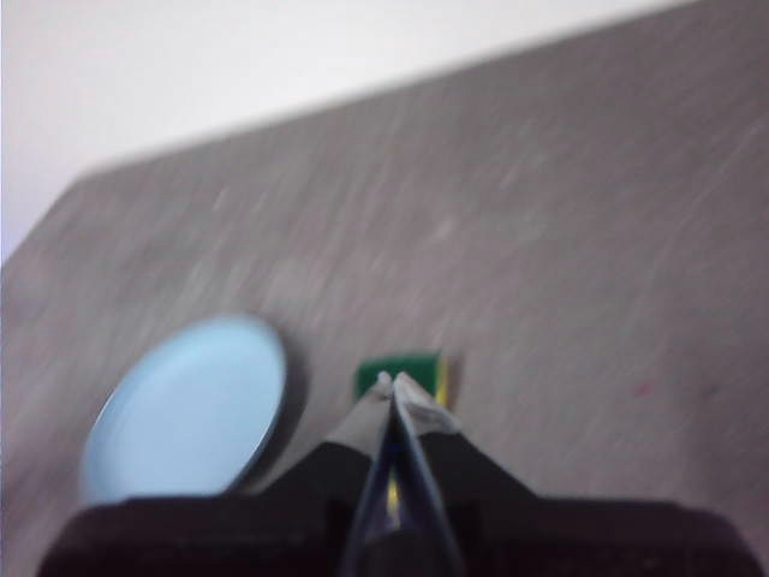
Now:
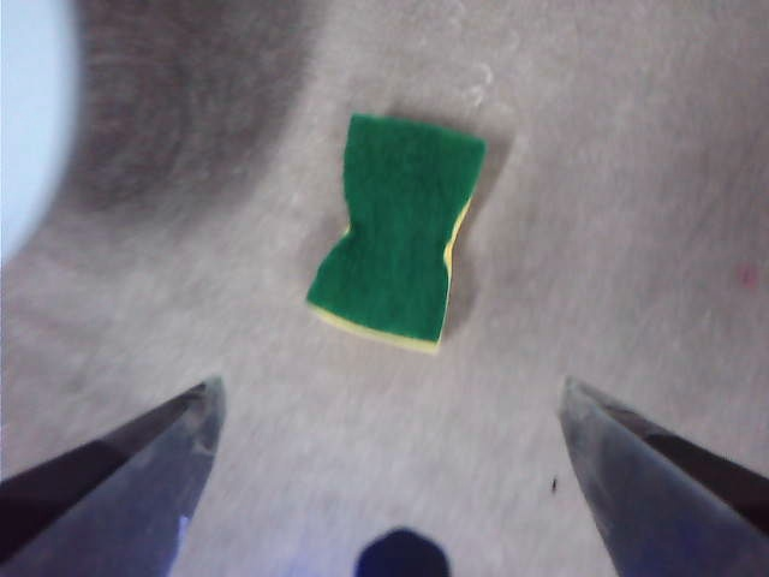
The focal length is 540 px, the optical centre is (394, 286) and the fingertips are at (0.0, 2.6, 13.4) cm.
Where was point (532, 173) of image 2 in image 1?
[482, 370]
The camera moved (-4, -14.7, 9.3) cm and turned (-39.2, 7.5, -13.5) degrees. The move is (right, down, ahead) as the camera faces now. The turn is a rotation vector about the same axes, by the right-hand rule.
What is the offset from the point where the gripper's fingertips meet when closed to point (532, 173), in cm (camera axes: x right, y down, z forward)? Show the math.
Same point in image 1: (482, 370)
Lens distortion: small
Corrected for the turn = (482, 370) rotated by (39.2, -7.5, 13.5) degrees = (439, -12)
Parallax in y = -12 - 173 = -185 px
Pixels from centre = -12 - 286 = -298 px
Depth = (focal length × move down - pixels from centre × move ahead) / parallax = (540 × (-14.7) - (-298) × 9.3) / (-185) = (-7938 - (-2771.4)) / (-185) = -5166.6 / (-185) = 27.9 cm
Right of the camera = (x - centre x) × depth / focal length = (532 - 394) × 27.9 / 540 = 7.1 cm
Down from the camera = (y - centre y) × depth / focal length = (173 - 286) × 27.9 / 540 = -5.8 cm
Offset = (right, down, depth) - fingertips = (7.1, -5.8, 27.9) - (0.0, 2.6, 13.4) = (7.1, -8.4, 14.5) cm
Between the fingers? no
